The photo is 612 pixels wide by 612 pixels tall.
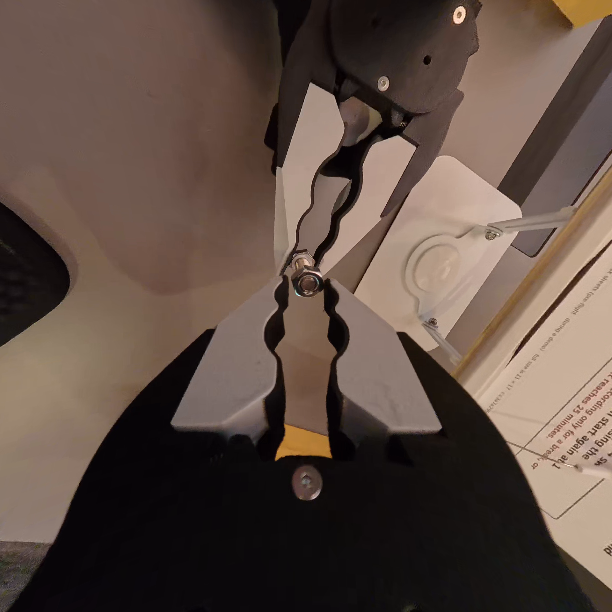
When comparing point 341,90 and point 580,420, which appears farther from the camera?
point 580,420

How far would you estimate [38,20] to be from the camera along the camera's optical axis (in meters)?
0.201

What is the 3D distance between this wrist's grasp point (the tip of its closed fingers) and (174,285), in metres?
0.206

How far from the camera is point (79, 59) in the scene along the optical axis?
21.3 cm

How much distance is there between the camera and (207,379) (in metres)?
0.076

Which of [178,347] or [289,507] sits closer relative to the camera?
[289,507]

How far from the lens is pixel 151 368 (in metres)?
0.325

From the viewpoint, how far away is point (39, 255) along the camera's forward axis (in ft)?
0.813

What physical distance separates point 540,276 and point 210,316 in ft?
1.017

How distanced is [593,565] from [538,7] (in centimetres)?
47.5

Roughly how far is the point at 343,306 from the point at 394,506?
0.072 metres

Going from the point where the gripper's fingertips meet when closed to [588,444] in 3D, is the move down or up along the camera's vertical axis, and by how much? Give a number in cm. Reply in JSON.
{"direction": "down", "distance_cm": 10.4}

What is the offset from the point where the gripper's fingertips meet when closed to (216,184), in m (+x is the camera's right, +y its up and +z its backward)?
(-0.092, 0.110, -0.112)

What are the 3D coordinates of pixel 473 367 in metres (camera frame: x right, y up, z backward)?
(0.121, -0.045, -0.186)

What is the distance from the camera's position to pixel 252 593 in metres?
0.037

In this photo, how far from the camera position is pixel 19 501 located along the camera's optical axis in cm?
36.2

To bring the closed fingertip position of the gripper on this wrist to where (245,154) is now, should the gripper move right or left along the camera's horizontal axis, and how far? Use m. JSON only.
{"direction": "left", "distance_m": 0.062}

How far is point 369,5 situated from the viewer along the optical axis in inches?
4.48

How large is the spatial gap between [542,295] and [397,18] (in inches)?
6.74

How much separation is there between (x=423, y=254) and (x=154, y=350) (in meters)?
0.355

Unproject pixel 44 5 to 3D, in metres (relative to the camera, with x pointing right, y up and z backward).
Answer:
(-0.202, 0.232, -0.199)

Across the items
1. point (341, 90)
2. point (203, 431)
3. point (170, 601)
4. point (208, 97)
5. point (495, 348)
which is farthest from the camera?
point (208, 97)

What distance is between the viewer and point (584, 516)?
16.8cm

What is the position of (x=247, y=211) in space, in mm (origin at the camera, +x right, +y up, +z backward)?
(-63, 103, -278)

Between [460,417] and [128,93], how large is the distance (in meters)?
0.333

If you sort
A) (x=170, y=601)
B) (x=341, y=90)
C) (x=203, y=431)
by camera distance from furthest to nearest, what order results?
(x=341, y=90) > (x=203, y=431) > (x=170, y=601)

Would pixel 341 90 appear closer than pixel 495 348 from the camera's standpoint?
Yes
